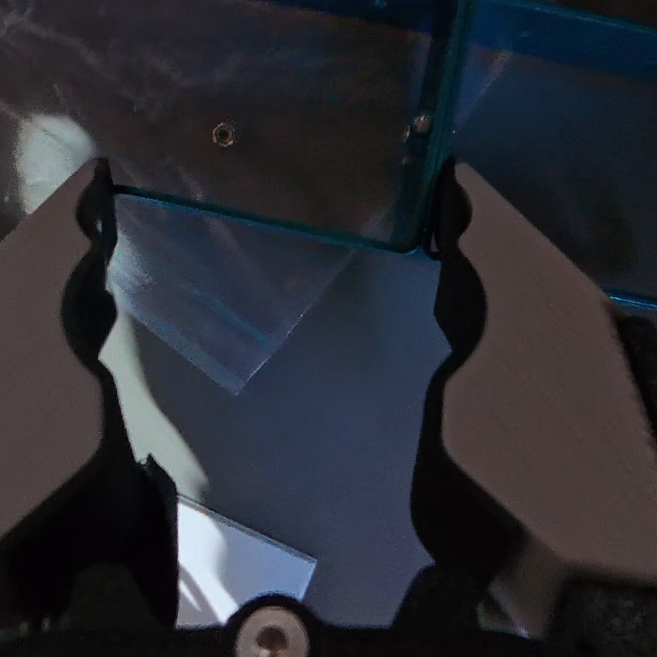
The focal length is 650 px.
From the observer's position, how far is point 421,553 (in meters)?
0.167

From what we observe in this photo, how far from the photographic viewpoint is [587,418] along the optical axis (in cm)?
8.1

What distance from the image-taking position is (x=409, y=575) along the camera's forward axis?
0.167m

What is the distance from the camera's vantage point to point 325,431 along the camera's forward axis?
6.45 inches

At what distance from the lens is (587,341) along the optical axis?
9.0cm

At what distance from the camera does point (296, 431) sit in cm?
16.4

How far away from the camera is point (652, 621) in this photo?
0.064 m

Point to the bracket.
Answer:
(430, 34)
